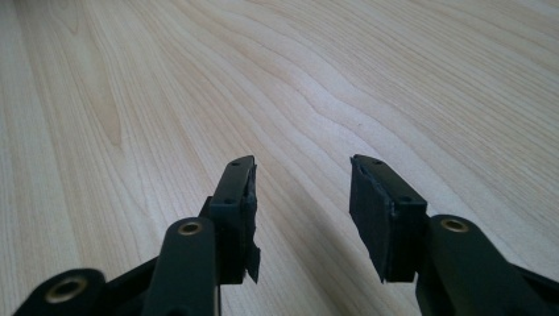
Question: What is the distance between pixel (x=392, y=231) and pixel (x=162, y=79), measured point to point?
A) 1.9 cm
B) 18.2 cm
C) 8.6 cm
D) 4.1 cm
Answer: B

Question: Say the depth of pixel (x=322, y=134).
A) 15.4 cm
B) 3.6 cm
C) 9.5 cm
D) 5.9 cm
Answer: A

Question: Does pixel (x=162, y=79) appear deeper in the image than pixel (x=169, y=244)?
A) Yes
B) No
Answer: A

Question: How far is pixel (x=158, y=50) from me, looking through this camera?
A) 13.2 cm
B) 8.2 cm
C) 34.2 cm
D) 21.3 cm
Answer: D

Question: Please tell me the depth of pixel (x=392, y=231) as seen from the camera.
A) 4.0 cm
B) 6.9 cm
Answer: B

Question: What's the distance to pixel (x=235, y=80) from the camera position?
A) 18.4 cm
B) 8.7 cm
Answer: A

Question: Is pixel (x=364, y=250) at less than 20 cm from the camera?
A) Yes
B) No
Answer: A

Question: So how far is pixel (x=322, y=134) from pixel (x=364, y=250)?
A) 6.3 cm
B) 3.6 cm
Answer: A

